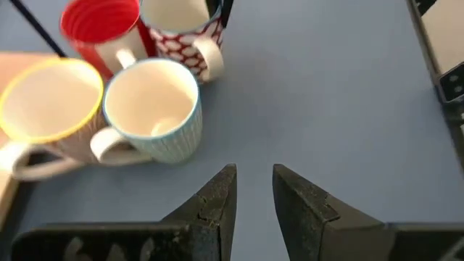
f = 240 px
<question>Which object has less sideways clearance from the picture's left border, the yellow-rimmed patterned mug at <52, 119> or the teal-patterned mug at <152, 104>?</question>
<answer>the yellow-rimmed patterned mug</answer>
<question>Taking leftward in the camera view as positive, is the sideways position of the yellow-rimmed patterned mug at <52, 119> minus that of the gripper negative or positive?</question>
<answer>positive</answer>
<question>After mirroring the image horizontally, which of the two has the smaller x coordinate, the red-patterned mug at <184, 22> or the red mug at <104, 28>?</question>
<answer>the red-patterned mug</answer>
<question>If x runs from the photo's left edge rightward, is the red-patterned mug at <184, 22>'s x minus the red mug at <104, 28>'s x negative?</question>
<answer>no</answer>
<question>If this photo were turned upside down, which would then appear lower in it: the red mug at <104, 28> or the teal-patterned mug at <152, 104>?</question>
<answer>the red mug</answer>
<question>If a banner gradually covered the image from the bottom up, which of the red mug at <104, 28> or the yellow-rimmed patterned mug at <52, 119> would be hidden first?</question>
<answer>the yellow-rimmed patterned mug</answer>
